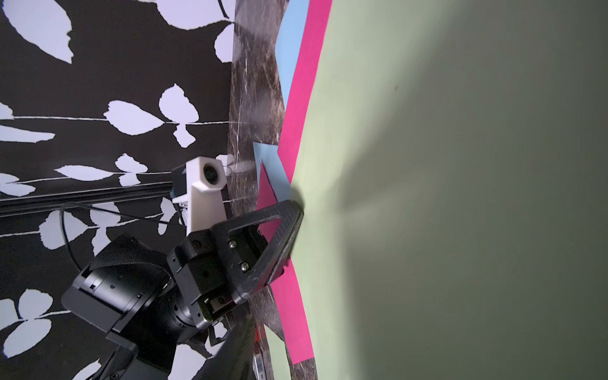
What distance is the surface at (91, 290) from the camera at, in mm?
172mm
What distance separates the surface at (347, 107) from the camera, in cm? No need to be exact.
11cm
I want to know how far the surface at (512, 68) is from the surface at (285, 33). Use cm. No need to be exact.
16cm
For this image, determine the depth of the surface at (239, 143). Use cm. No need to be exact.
42cm
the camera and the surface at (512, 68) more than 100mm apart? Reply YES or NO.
NO
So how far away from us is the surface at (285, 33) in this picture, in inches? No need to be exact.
7in
